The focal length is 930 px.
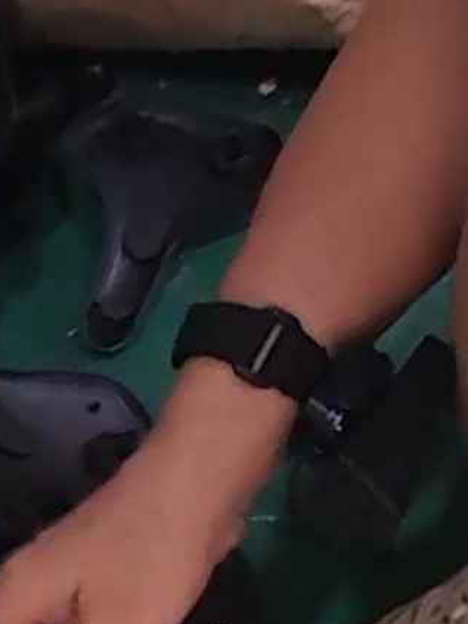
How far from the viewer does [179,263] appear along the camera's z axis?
0.731m

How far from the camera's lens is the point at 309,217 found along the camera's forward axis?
0.343 m

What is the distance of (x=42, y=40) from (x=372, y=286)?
22.23 inches

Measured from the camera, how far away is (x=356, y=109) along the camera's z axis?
13.54 inches

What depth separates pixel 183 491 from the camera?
0.299 metres

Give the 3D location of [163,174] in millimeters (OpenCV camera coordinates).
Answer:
(-59, -109, 780)

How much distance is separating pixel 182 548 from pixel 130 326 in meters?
0.416

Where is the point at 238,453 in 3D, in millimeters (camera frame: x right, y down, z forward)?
(1, 47, 307)

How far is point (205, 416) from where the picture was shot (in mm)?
312

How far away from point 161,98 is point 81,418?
332 mm

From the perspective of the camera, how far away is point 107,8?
2.743ft

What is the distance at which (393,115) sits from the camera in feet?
1.100

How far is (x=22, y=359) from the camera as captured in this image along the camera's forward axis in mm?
691

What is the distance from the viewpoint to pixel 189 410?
317mm

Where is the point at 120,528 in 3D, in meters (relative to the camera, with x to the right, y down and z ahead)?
(-0.037, 0.070, 0.293)
